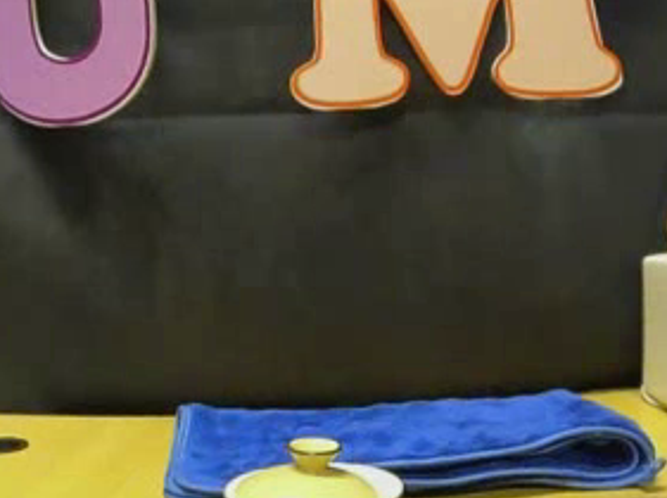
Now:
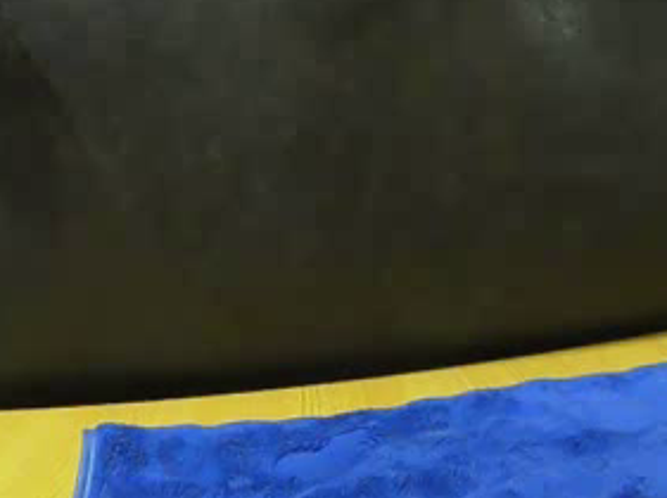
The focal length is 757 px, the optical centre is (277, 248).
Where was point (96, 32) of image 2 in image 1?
[193, 165]
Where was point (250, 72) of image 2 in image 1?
[291, 201]
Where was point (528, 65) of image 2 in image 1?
[469, 208]
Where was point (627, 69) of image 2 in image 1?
[536, 213]
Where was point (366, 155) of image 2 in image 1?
[360, 260]
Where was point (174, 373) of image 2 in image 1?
[214, 395]
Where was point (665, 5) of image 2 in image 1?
[568, 171]
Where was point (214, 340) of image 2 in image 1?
[247, 375]
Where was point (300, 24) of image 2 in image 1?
[326, 173]
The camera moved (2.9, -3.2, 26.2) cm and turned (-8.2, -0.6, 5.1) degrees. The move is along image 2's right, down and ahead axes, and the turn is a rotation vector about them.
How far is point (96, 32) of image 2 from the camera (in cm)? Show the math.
In image 1: (193, 165)
Lens distortion: too large to triangulate
Depth ~ 46.0 cm
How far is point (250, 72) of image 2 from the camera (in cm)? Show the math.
In image 1: (291, 201)
Lens distortion: too large to triangulate
Depth ~ 46.2 cm
